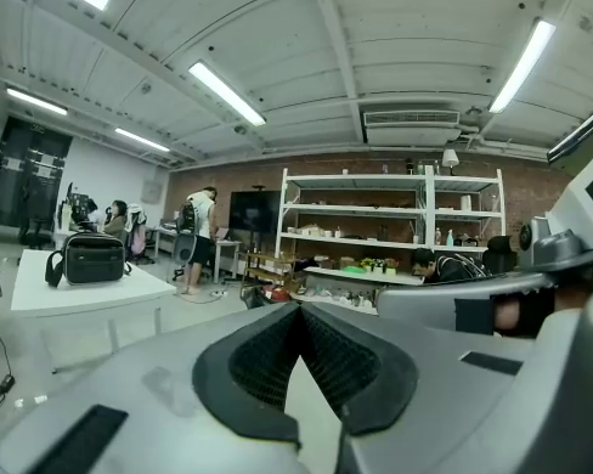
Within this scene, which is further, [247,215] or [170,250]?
[170,250]

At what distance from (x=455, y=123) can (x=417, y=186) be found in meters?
0.99

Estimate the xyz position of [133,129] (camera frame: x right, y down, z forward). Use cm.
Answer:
(-326.2, -202.9, 253.5)

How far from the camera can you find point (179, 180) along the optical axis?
461.5 cm

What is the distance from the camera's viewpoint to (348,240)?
7.584ft

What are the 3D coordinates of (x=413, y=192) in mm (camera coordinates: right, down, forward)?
(1787, -639, 2468)

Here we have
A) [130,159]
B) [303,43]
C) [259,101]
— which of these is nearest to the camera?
[303,43]

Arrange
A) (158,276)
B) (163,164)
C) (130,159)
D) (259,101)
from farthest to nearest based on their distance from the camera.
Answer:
(163,164)
(130,159)
(158,276)
(259,101)

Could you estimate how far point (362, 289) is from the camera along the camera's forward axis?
2569 mm

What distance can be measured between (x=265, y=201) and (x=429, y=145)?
2817 mm

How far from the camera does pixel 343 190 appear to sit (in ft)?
9.51

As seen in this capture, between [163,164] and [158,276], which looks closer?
[158,276]

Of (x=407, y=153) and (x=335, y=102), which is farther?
(x=407, y=153)

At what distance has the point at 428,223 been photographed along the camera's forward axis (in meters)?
1.85

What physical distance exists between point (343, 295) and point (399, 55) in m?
2.85

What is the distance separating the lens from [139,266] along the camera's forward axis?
117.74 inches

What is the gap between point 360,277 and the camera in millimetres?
2214

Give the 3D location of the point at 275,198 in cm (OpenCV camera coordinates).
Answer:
(-35.5, -63.4, 299.4)

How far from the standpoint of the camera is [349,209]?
7.615 ft

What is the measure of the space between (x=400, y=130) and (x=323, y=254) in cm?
216.5

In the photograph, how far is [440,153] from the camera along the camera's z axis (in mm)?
2298

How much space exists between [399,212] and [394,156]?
119.8 cm

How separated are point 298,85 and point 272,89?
0.34 metres
